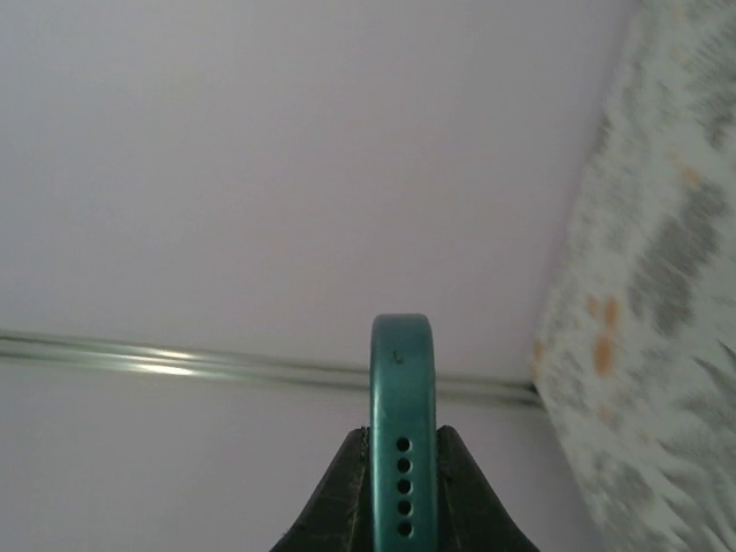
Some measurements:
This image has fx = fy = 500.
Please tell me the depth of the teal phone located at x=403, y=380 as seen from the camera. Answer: about 74 millimetres
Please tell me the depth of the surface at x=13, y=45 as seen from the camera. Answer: about 497 millimetres
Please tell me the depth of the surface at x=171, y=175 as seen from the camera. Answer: about 550 millimetres
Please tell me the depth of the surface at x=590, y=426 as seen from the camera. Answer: about 461 millimetres
